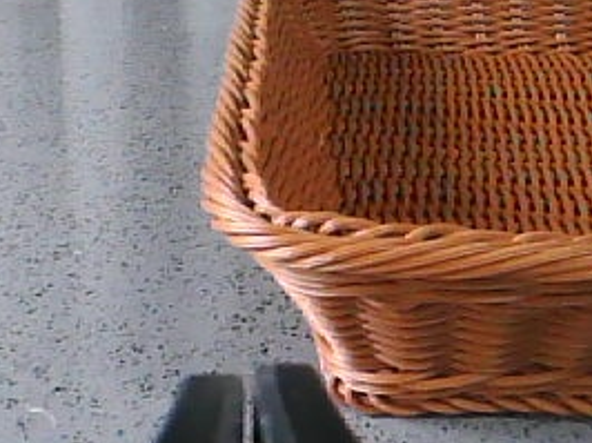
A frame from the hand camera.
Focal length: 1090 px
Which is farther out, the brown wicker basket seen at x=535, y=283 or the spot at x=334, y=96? the spot at x=334, y=96
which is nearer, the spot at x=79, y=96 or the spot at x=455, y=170 the spot at x=455, y=170
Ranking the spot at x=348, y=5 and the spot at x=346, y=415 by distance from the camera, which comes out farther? the spot at x=348, y=5
